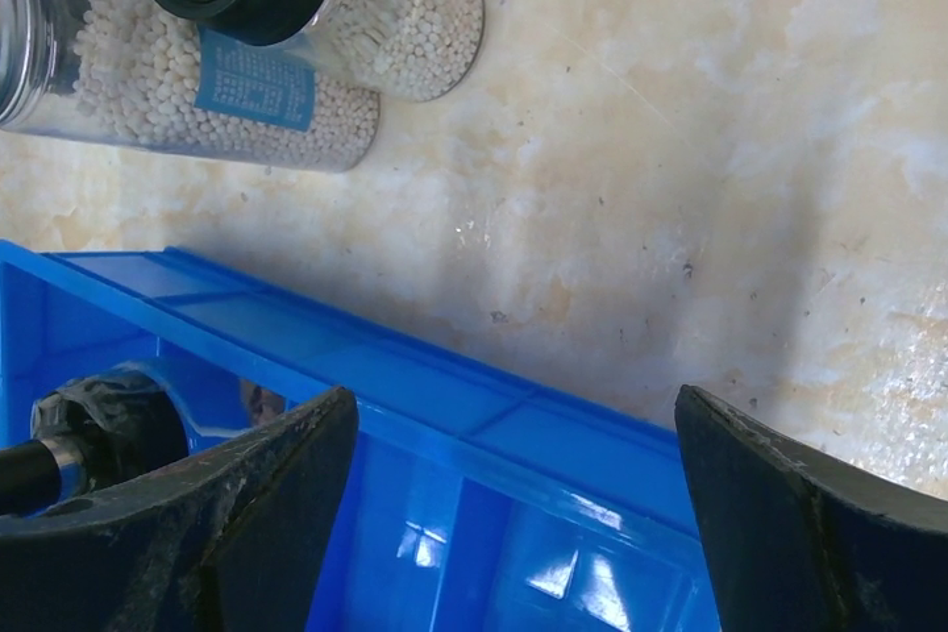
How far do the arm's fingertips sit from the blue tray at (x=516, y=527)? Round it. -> Distance is 14 centimetres.
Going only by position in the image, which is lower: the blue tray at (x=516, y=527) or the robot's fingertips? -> The blue tray at (x=516, y=527) is lower in the image.
